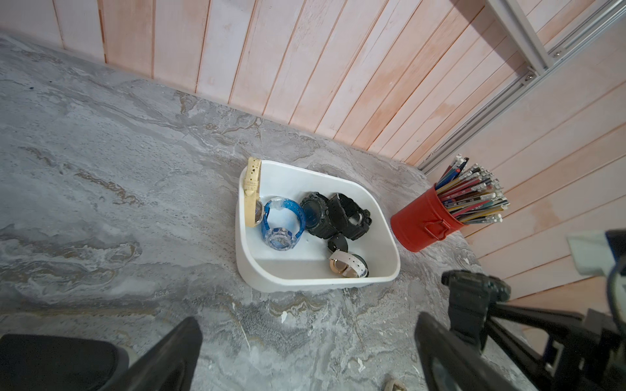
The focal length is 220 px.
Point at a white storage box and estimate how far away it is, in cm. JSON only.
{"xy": [296, 269], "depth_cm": 30.2}
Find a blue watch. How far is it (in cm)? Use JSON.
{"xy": [279, 238], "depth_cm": 28.4}
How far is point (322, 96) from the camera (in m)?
0.49
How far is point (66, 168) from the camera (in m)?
0.24
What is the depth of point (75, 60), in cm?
31.7
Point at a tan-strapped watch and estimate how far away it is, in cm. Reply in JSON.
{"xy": [253, 207], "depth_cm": 26.3}
